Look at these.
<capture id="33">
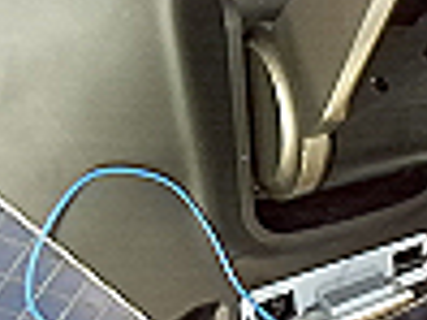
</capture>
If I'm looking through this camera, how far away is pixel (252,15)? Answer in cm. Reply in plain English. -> Estimated at 33.3 centimeters.
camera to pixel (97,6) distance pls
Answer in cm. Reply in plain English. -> The camera is 27.2 centimeters from pixel (97,6).
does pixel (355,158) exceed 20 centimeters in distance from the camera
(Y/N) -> Y
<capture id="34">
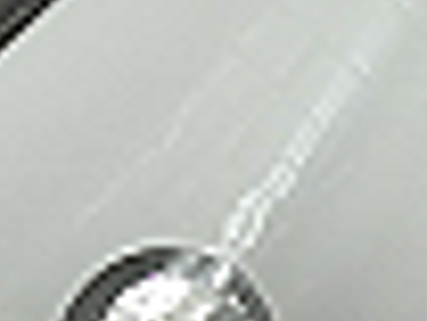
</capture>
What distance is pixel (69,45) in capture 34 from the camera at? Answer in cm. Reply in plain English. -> Roughly 22.1 centimeters.
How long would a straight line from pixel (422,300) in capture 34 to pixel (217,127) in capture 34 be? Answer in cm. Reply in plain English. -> roughly 8.1 centimeters
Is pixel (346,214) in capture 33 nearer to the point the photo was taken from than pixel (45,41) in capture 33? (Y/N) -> N
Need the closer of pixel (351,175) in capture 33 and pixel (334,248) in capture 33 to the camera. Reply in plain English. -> Pixel (351,175) in capture 33, by the look of it.
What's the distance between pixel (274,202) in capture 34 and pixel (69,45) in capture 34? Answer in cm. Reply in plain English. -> Approximately 7.6 centimeters.
